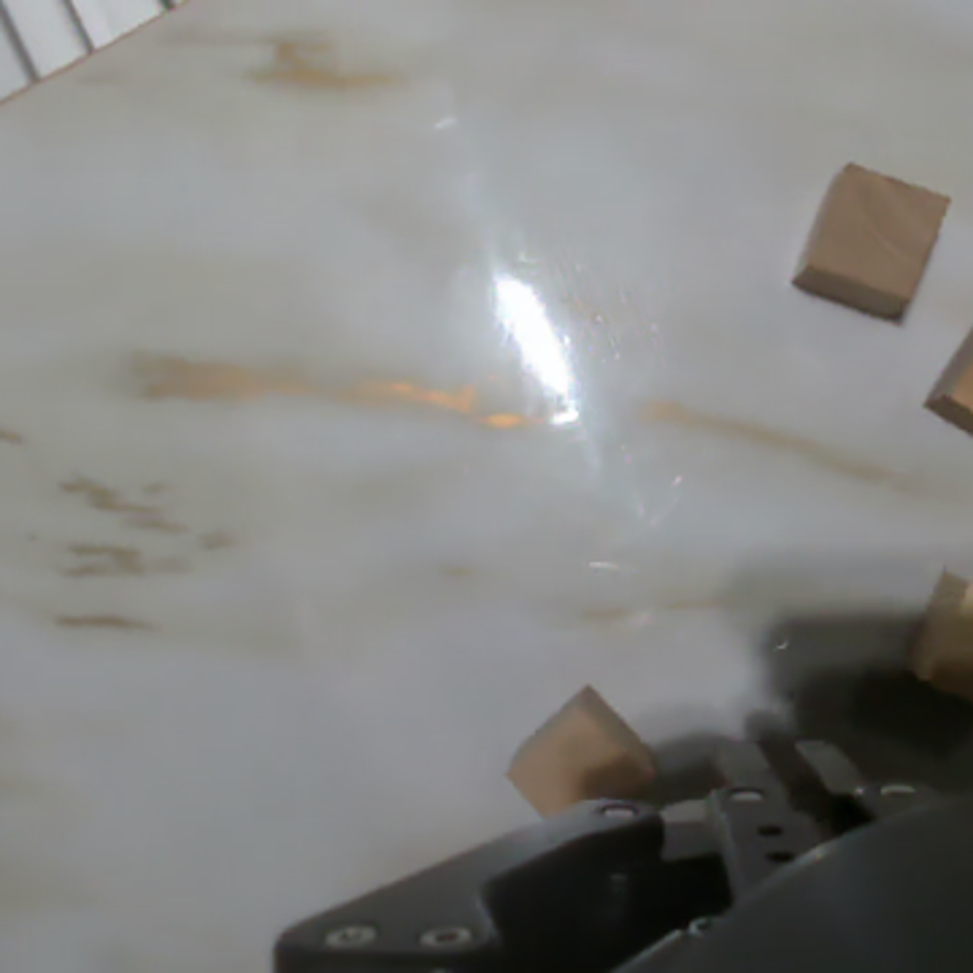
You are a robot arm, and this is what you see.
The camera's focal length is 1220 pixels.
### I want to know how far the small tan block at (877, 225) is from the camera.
32.4cm

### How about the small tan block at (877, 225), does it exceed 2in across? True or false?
false

